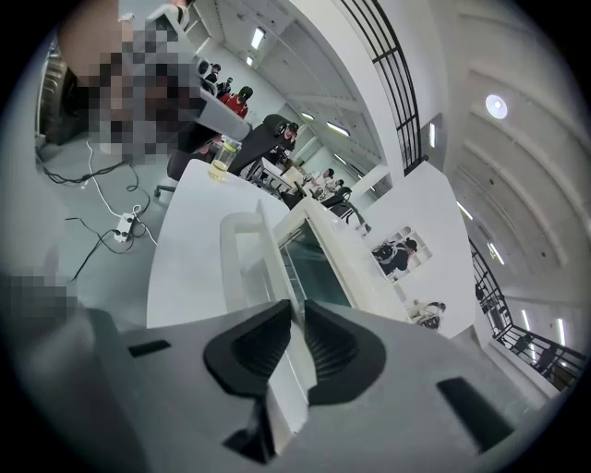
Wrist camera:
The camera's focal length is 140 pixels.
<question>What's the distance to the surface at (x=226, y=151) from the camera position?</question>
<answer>That's 0.4 m.</answer>
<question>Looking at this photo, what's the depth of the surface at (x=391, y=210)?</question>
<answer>Looks like 3.3 m.</answer>
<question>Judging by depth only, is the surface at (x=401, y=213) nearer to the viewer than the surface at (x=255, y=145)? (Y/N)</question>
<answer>N</answer>
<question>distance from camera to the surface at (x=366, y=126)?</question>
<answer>I'd say 2.6 m.</answer>
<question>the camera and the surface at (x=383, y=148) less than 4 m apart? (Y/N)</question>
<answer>Y</answer>
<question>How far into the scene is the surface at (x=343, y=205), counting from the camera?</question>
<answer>Somewhere near 2.9 m.</answer>
